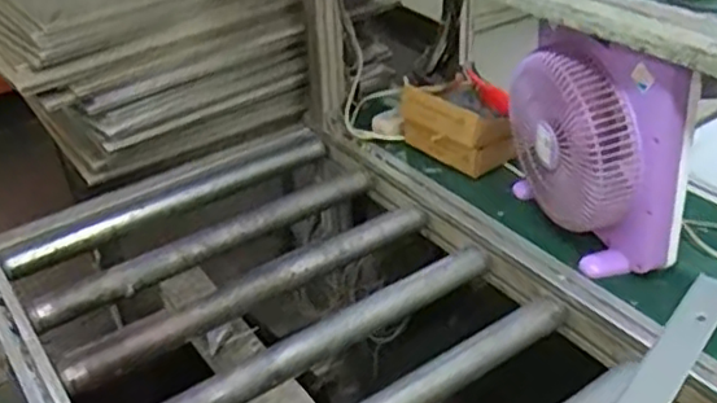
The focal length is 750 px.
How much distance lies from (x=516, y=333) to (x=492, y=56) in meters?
1.204

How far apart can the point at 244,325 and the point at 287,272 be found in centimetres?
26.4

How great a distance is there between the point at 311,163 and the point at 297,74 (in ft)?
0.584

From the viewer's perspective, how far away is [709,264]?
1.000 metres

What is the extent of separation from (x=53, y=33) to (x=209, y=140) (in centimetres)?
35.8

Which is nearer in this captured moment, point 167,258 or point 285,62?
point 167,258

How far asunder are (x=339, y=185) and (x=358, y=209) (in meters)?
0.248

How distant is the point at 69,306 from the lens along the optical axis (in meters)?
1.091

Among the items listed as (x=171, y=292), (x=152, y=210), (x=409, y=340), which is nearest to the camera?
(x=152, y=210)

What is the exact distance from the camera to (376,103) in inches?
62.29

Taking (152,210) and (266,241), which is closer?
(152,210)

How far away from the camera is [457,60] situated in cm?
155.3

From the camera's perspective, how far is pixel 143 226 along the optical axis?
134.3 centimetres

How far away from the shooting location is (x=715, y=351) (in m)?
0.936

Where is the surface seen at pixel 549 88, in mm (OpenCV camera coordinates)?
(258, -152, 1014)

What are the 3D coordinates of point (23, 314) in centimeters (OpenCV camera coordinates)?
(-47.7, 16.1, 107.6)

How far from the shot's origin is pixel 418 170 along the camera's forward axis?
1325 mm

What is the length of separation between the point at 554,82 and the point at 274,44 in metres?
0.612

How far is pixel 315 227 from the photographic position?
153.6 cm

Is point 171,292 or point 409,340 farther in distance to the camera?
point 409,340

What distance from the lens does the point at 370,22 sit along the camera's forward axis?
155.9 centimetres

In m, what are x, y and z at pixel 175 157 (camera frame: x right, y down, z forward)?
(-0.345, -0.083, 1.422)

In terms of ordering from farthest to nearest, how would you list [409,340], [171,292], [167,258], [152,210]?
[409,340]
[171,292]
[152,210]
[167,258]
